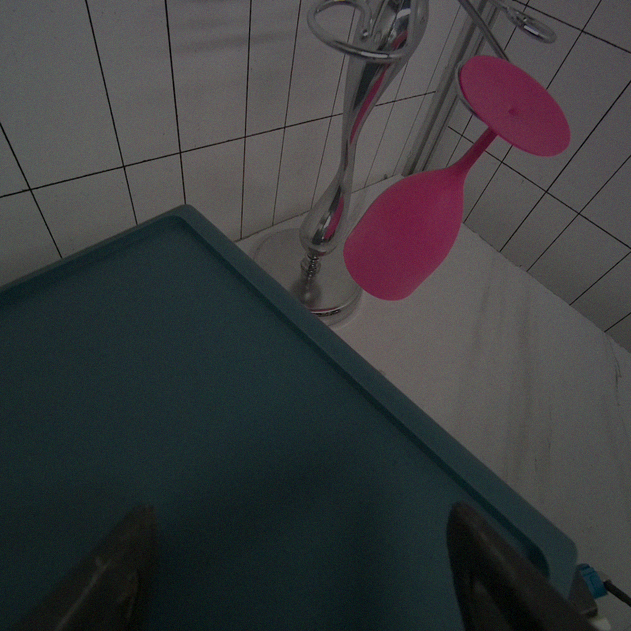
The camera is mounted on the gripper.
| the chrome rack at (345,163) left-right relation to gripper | Right |
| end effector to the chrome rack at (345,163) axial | 29.9 cm |
